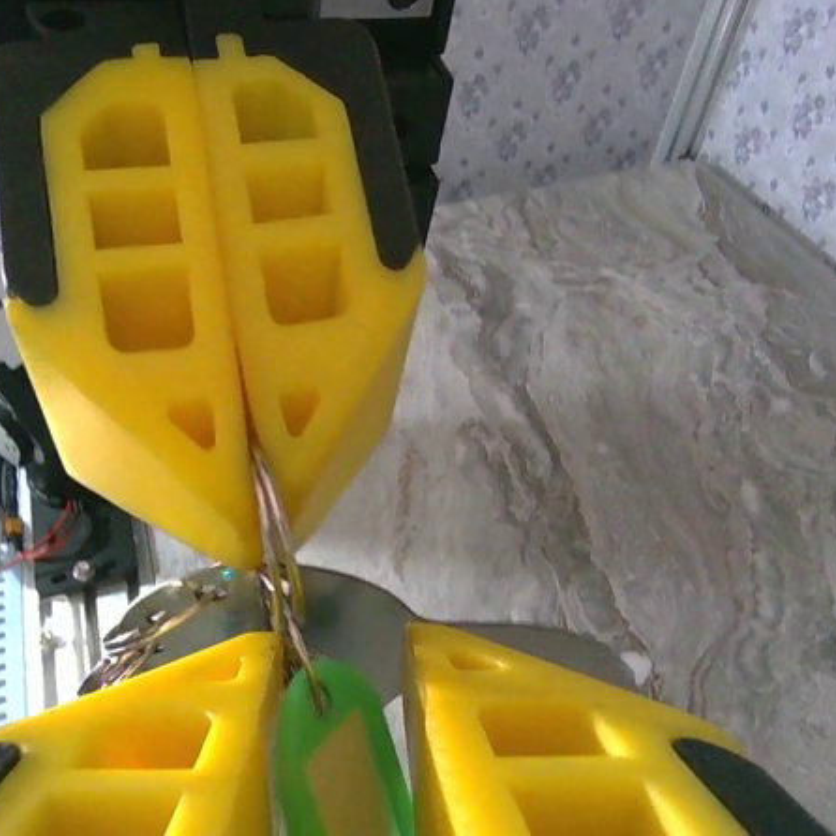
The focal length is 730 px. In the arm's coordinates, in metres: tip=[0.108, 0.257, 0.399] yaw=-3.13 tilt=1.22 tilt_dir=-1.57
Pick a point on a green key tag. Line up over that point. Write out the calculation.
Green key tag: at (342, 784)
Spot straight below the gripper: (346, 664)
Error right in the picture ≈ -0.001 m
Error up in the picture ≈ -0.014 m
Picture right, in the arm's axes = (cos(yaw), sin(yaw)) = (cos(-3.13), sin(-3.13)) = (-1.000, -0.012)
Picture up, in the arm's axes = (-sin(yaw), cos(yaw)) = (0.012, -1.000)
Move = error right * picture right + error up * picture up = -0.001 * (-1.000, -0.012) + (-0.014) * (0.012, -1.000) = (0.001, 0.014) m
New position = tip + move = (0.108, 0.257) + (0.001, 0.014) = (0.109, 0.271) m
Length of the move = sqrt(0.001^2 + 0.014^2) = 0.014 m
Lined up before the move (within 0.02 m)? 0.014 < 0.02, so yes
